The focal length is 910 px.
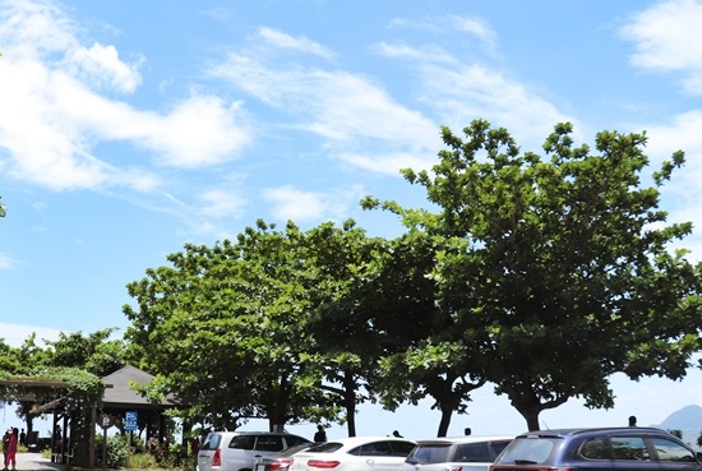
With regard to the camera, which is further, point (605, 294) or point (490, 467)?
point (605, 294)

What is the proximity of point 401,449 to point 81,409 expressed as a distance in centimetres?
1806

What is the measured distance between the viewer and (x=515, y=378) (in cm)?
2447

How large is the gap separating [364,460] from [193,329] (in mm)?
14331

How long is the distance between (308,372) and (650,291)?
9926 mm

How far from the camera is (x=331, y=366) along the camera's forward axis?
2800cm

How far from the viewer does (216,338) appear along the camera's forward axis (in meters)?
29.9

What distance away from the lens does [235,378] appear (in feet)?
104

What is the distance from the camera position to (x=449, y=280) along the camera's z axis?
2395 centimetres

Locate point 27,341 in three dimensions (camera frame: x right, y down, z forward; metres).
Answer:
(-23.12, 7.56, 63.61)

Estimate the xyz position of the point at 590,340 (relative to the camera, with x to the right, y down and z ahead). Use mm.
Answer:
(5957, 2617, 22942)

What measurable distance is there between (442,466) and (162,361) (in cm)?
2065

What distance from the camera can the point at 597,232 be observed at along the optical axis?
2354cm

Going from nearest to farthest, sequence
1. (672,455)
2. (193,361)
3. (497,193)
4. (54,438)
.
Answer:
(672,455)
(497,193)
(193,361)
(54,438)

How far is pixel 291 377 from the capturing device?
101 feet

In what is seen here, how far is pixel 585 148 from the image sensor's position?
2424cm

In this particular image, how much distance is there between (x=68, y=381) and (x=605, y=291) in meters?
20.8

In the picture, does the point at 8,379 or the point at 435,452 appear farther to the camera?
the point at 8,379

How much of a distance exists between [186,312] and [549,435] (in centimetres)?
2642

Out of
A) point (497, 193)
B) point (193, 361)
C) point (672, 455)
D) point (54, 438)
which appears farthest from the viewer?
point (54, 438)

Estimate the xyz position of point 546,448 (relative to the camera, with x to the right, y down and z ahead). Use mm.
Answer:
(2912, 3175, 13604)

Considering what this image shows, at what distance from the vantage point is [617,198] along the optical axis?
75.1ft

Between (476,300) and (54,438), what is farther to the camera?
(54,438)
